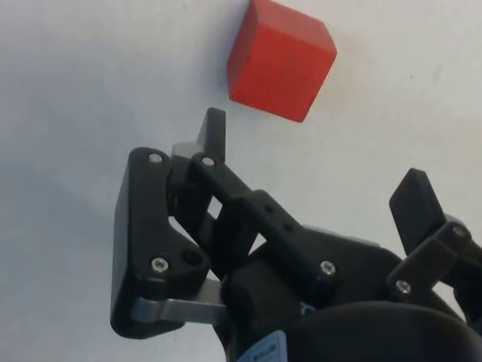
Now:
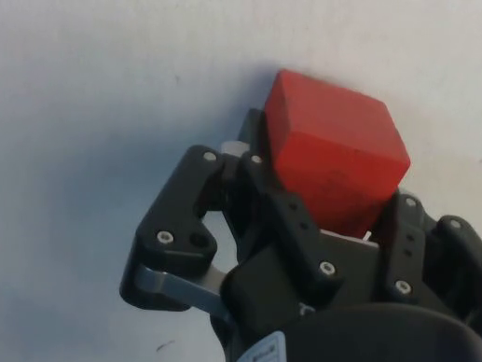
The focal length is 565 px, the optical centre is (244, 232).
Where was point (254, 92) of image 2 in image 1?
[239, 18]
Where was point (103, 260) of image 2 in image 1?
[126, 159]
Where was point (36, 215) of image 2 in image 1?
[77, 118]
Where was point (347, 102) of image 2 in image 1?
[305, 21]
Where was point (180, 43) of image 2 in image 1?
out of view
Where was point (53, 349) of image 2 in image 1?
[85, 241]
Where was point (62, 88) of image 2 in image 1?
[101, 12]
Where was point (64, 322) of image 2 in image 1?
[95, 215]
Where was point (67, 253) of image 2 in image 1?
[99, 152]
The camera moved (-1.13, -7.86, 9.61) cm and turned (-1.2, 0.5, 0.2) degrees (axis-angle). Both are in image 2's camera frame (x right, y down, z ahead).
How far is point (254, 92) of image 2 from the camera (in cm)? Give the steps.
Match in image 1: (239, 18)
Lens distortion: small
Without the rotation = (239, 18) rotated by (1.2, -0.5, -0.2) degrees = (233, 4)
Shift in y = 4 − 92 = -88 px
Pixels from centre = 4 − 232 = -228 px
Depth = (focal length × move down − pixels from centre × move ahead) ÷ shift = (565 × (-7.86) − (-228) × 9.61) ÷ (-88) = (-4440.9 − (-2191.08)) ÷ (-88) = -2249.82 ÷ (-88) = 25.6 cm
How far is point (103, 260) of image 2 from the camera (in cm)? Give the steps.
Match in image 1: (126, 159)
Lens distortion: small
Without the rotation = (126, 159) rotated by (1.2, -0.5, -0.2) degrees = (120, 147)
Shift in y = 147 − 260 = -113 px
Pixels from centre = 147 − 232 = -85 px
Depth = (focal length × move down − pixels from centre × move ahead) ÷ shift = (565 × (-7.86) − (-85) × 9.61) ÷ (-113) = (-4440.9 − (-816.85)) ÷ (-113) = -3624.05 ÷ (-113) = 32.1 cm
